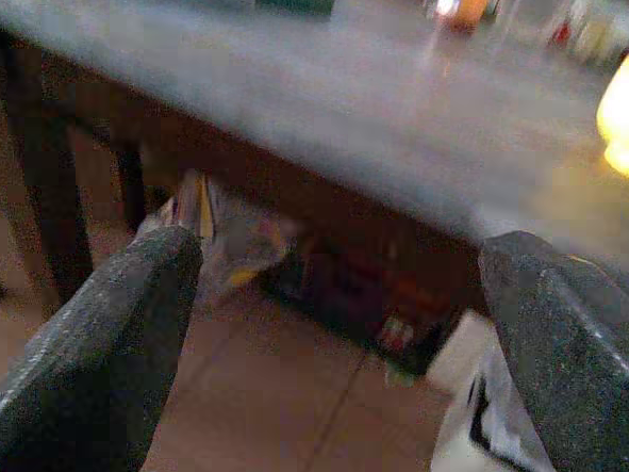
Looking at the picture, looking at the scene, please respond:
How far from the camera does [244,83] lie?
0.263 metres

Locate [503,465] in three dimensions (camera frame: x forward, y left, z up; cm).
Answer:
(66.0, -28.8, -34.8)

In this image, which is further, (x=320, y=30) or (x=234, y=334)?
(x=234, y=334)

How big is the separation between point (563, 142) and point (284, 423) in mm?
771

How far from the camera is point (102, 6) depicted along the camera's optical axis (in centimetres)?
32.1

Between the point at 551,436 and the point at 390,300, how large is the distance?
88.4 cm

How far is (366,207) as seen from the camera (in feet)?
0.747

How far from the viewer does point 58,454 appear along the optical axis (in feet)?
0.186

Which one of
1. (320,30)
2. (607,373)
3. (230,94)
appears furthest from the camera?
(320,30)

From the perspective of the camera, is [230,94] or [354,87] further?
[354,87]

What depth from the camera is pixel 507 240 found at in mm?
96

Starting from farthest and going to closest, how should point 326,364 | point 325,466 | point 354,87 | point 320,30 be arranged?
point 326,364, point 325,466, point 320,30, point 354,87

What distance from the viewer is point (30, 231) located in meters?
0.528

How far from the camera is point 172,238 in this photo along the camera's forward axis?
0.290 feet

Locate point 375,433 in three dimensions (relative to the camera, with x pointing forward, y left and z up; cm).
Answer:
(89.9, -12.6, -40.8)

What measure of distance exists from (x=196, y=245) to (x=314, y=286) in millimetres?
927

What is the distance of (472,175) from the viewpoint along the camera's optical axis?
22.8cm

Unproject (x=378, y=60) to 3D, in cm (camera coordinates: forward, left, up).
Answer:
(35.2, -5.2, 14.4)

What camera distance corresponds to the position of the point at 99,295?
68 mm

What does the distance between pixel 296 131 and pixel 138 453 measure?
183 mm

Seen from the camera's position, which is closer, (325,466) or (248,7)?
(248,7)

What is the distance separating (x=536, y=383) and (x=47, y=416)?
79 millimetres

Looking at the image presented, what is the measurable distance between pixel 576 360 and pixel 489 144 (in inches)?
8.69
